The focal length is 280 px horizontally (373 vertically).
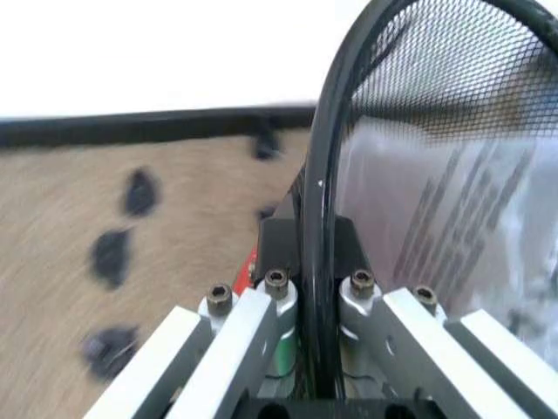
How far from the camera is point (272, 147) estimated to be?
482mm

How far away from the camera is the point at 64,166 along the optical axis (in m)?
0.394

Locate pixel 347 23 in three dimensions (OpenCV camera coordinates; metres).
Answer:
(0.093, -0.188, 0.373)

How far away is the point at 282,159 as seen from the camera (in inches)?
19.18

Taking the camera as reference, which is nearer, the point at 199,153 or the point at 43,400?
the point at 43,400

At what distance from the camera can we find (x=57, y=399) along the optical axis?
321mm

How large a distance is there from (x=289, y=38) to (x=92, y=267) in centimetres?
34.2

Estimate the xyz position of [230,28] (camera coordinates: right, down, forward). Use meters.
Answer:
(-0.055, -0.161, 0.329)

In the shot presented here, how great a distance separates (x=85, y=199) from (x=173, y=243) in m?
0.129

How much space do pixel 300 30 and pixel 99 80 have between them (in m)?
0.249

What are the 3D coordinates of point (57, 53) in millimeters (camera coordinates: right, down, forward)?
(-234, -125, 296)

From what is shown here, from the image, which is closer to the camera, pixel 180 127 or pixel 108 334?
pixel 108 334

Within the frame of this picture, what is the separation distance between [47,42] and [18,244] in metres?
0.201

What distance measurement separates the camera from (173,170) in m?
0.433

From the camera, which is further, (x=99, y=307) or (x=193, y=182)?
(x=193, y=182)

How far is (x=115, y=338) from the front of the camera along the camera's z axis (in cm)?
35.1

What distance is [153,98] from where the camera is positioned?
1.223ft

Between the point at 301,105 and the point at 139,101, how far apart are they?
9.65 inches

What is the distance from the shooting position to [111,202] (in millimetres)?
397

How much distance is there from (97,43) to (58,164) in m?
0.172

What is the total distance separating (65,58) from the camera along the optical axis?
0.302m
